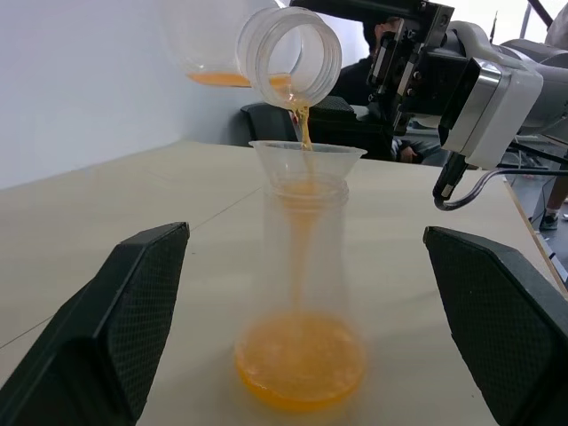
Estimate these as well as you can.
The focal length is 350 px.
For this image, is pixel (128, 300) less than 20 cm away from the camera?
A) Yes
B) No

A

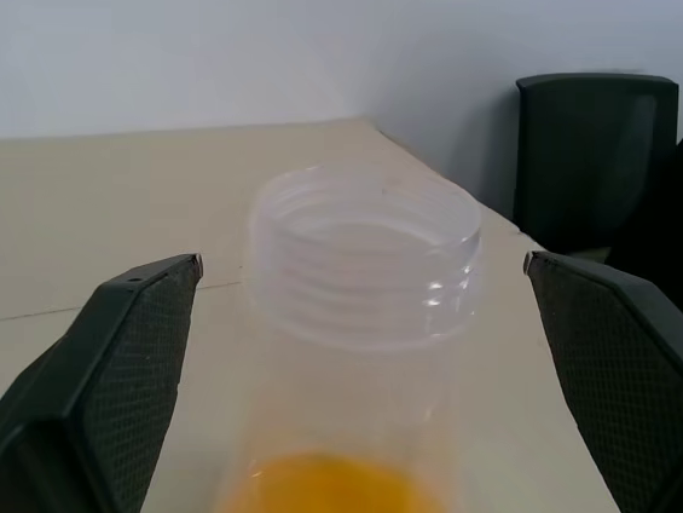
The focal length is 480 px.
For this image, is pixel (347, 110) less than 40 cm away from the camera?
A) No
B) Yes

A

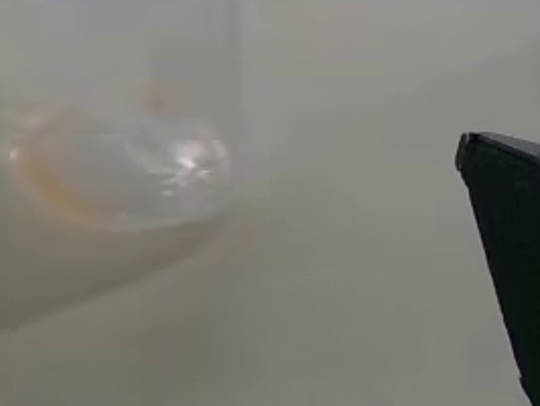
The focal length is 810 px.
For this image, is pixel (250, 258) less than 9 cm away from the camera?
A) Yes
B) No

B

